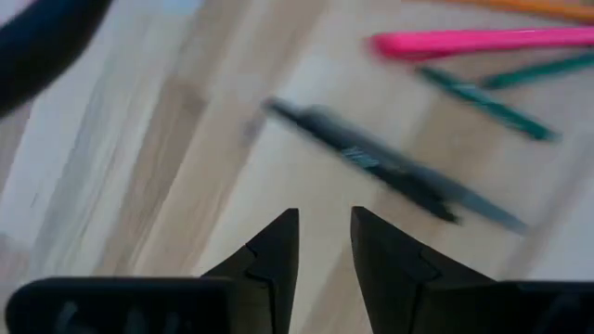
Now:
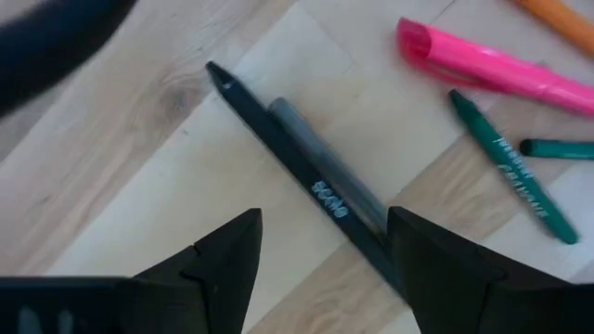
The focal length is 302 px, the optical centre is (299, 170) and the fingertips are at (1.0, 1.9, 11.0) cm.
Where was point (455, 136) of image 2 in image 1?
[433, 93]
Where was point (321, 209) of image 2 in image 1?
[358, 165]
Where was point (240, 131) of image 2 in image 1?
[292, 133]
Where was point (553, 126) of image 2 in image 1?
[504, 64]
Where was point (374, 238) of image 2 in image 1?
[404, 178]
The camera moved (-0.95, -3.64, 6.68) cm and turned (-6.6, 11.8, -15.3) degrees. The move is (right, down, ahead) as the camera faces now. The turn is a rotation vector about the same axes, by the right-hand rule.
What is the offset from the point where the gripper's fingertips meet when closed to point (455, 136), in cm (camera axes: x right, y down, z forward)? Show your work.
Match in image 1: (433, 93)
Lens distortion: small
Corrected for the turn = (433, 93) rotated by (6.6, -11.8, 15.3) degrees = (386, 91)
Disparity in x = 386 - 455 = -69 px
Pixels from centre = 386 - 299 = 87 px
Depth = (focal length * move right - pixels from centre * move ahead) / disparity = (302 * (-0.95) - 87 * 6.68) / (-69) = (-286.9 - 581.16) / (-69) = -868.06 / (-69) = 12.6 cm
Right of the camera = (x - centre x) * depth / focal length = (455 - 299) * 12.6 / 302 = 6.5 cm
Down from the camera = (y - centre y) * depth / focal length = (136 - 170) * 12.6 / 302 = -1.4 cm
Offset = (right, down, depth) - fingertips = (6.5, -1.4, 12.6) - (1.0, 1.9, 11.0) = (5.5, -3.3, 1.6) cm
Between the fingers? no
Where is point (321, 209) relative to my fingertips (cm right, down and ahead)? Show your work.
Match in image 1: (358, 165)
Lens distortion: small
Corrected for the turn = (358, 165) rotated by (6.6, -11.8, 15.3) degrees = (300, 138)
Disparity in y = 138 - 209 = -71 px
Pixels from centre = 138 - 170 = -32 px
Depth = (focal length * move down - pixels from centre * move ahead) / disparity = (302 * (-3.64) - (-32) * 6.68) / (-71) = (-1099.28 - (-213.76)) / (-71) = -885.52 / (-71) = 12.5 cm
Right of the camera = (x - centre x) * depth / focal length = (321 - 299) * 12.5 / 302 = 0.9 cm
Down from the camera = (y - centre y) * depth / focal length = (209 - 170) * 12.5 / 302 = 1.6 cm
Offset = (right, down, depth) - fingertips = (0.9, 1.6, 12.5) - (1.0, 1.9, 11.0) = (-0.1, -0.3, 1.5) cm
Between the fingers? no
